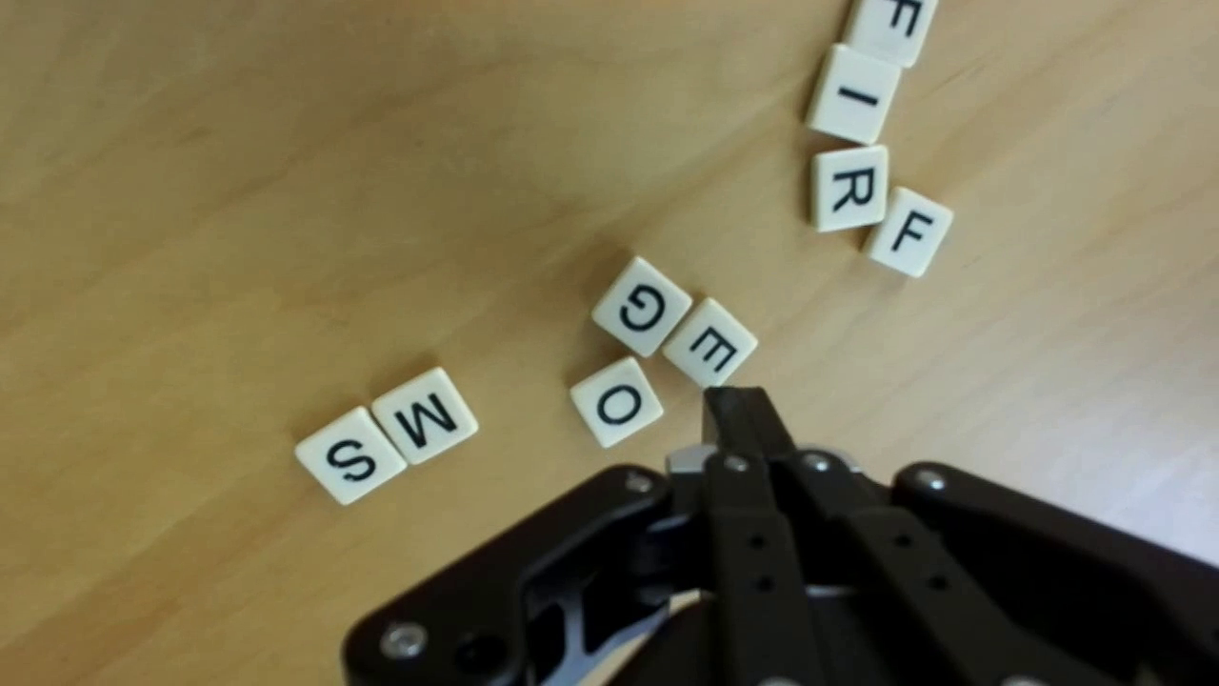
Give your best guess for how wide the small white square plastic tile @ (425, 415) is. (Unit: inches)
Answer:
0.8 inches
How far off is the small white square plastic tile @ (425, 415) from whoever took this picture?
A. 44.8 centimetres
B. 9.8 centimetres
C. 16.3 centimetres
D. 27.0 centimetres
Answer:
C.
